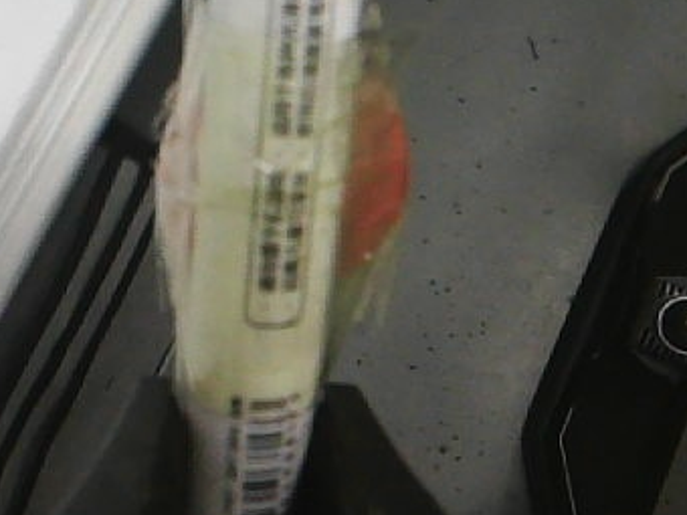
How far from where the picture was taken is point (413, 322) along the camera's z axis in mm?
1044

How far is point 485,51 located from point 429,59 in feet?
0.195

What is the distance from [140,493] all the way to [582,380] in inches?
34.83

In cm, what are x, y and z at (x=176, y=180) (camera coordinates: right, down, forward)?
(-1.8, -0.8, 10.5)

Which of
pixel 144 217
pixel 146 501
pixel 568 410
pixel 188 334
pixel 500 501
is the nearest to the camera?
pixel 146 501

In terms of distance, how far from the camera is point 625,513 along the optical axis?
0.887 metres

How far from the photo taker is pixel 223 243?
99 mm

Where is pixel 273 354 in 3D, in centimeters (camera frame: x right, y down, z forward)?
(-0.7, 1.0, 10.4)

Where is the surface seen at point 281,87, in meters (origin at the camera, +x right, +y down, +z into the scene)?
(-0.006, -0.016, 0.092)

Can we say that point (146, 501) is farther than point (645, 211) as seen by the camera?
No

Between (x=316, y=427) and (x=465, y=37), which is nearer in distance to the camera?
(x=316, y=427)

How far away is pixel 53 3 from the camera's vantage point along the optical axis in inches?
8.67

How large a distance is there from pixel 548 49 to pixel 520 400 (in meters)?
0.363

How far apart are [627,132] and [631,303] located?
8.41 inches

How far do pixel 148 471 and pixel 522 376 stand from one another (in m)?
0.968

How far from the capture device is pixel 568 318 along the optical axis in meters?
1.036

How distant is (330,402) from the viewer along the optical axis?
0.108 m

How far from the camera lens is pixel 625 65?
3.460ft

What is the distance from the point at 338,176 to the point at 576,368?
35.20 inches

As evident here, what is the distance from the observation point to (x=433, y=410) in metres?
1.037

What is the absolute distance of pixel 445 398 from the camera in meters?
1.037

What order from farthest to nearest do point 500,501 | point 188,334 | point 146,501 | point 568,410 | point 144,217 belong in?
point 500,501 → point 568,410 → point 144,217 → point 188,334 → point 146,501
